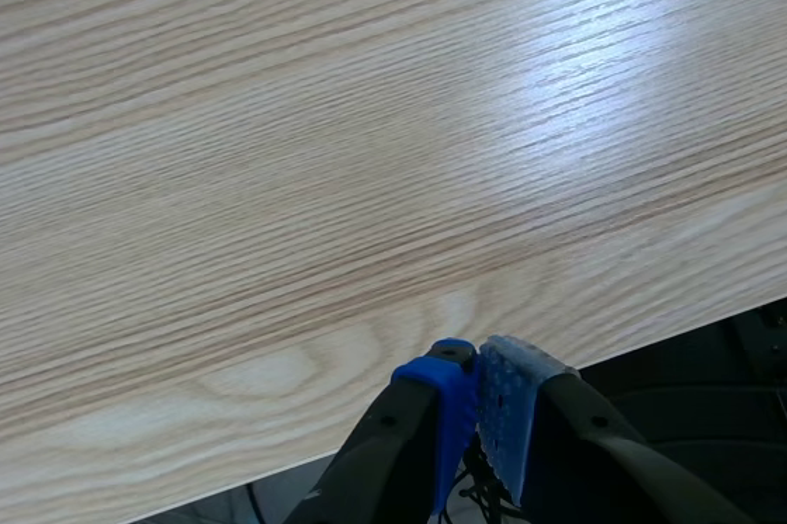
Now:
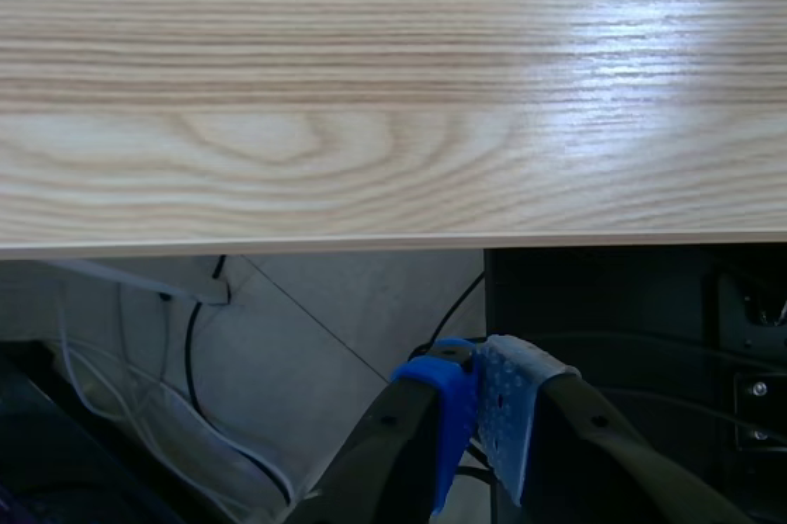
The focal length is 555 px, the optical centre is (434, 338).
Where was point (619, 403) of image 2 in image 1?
[670, 444]
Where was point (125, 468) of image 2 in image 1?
out of view
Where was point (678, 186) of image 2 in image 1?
[643, 300]
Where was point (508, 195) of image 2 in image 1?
hidden
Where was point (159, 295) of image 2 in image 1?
hidden
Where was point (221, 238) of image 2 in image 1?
[259, 474]
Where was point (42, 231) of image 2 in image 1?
[109, 514]
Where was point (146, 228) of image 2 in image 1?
[194, 485]
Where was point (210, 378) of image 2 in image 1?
[277, 509]
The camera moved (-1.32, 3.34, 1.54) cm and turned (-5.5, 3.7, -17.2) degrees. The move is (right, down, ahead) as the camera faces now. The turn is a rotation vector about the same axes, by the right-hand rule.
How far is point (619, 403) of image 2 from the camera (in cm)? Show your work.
Match in image 1: (670, 444)
Lens distortion: small
With the camera's turn undone = (670, 444) rotated by (5.5, -3.7, 17.2) degrees = (593, 445)
Disparity in y = 445 - 403 = 42 px
Pixels from centre = 445 - 338 = 107 px
Depth = (focal length · move down - pixels from centre · move ahead) / disparity = (555 · 3.34 - 107 · 1.54) / 42 = (1853.7 - 164.78) / 42 = 1688.92 / 42 = 40.2 cm
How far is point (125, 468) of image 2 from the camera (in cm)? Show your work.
Match in image 1: out of view, so can't triangulate
Depth by eye ≈ 77.7 cm
